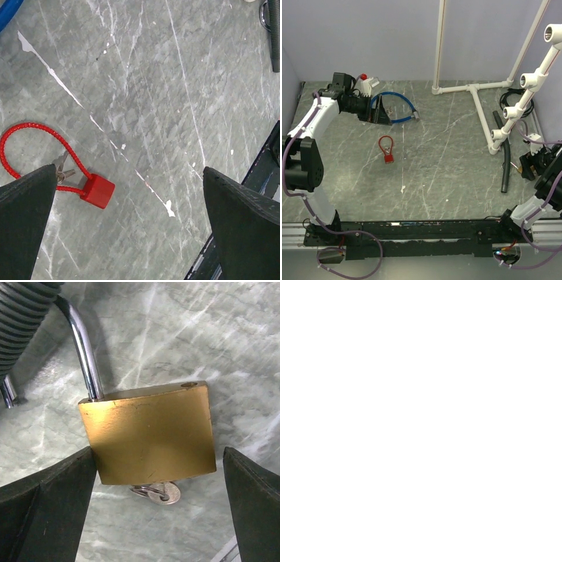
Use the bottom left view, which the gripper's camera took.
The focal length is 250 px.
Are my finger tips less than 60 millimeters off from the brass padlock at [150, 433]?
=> yes
